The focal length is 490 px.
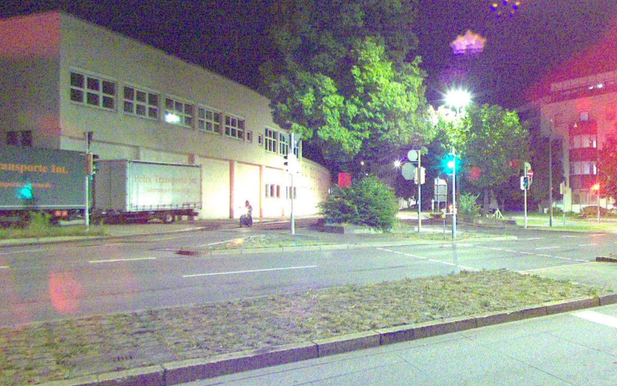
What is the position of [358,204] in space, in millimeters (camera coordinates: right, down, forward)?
(2534, 559, 24570)

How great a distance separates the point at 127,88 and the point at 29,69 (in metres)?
7.63

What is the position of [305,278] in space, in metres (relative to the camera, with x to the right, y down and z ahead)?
(-0.03, 1.50, 9.04)

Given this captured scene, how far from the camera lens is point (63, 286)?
8444 mm

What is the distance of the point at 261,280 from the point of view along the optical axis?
888 centimetres

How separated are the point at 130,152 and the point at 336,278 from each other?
28704 millimetres

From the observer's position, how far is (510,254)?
13.1 m

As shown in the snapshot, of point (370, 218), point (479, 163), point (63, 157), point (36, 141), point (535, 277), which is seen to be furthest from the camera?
point (479, 163)

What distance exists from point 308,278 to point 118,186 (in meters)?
23.6

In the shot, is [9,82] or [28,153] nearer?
[28,153]

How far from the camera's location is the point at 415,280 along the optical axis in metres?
7.71

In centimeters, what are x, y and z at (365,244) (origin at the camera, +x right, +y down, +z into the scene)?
(188, 162, 1611)

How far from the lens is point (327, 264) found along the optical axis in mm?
10959

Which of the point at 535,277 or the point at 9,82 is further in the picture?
the point at 9,82

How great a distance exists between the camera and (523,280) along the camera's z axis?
7651 millimetres

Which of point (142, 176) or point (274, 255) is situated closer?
point (274, 255)

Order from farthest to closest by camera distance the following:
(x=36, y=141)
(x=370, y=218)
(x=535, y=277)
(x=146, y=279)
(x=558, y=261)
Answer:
(x=36, y=141) → (x=370, y=218) → (x=558, y=261) → (x=146, y=279) → (x=535, y=277)

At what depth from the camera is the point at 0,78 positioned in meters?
31.6

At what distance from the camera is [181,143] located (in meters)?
38.5

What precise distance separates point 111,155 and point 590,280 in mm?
27432

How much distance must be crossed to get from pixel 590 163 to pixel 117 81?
208ft

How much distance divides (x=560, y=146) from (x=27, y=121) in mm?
63793

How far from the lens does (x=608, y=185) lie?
5615 centimetres
